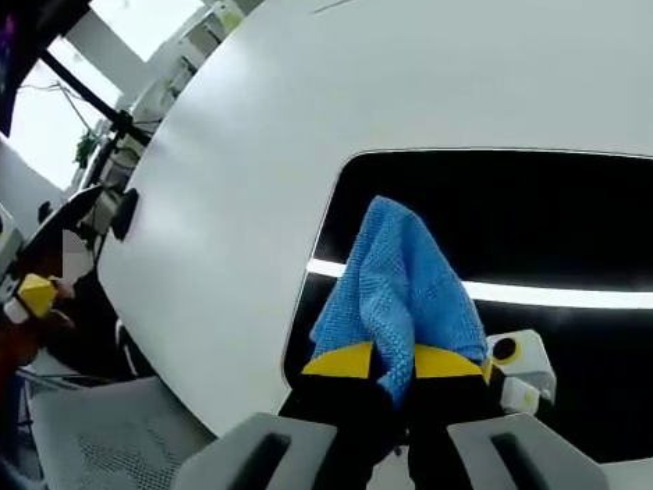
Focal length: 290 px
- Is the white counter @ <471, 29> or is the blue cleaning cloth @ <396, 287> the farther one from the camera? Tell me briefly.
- The white counter is further away.
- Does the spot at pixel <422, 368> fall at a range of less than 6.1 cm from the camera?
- no
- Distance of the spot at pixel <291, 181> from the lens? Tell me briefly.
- Close to 22.7 cm.
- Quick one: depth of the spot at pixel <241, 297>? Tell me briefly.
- Roughly 21.3 cm from the viewpoint.
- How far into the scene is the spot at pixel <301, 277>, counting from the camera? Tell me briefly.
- I'd estimate 18.7 cm.
